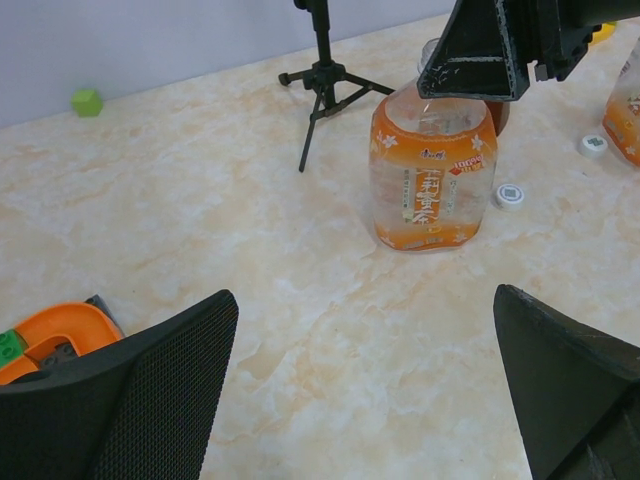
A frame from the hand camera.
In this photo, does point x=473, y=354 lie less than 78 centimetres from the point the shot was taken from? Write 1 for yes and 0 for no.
1
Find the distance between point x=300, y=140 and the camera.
54.5 centimetres
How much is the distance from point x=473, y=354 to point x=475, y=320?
3.2 centimetres
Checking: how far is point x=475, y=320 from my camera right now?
37.4 centimetres
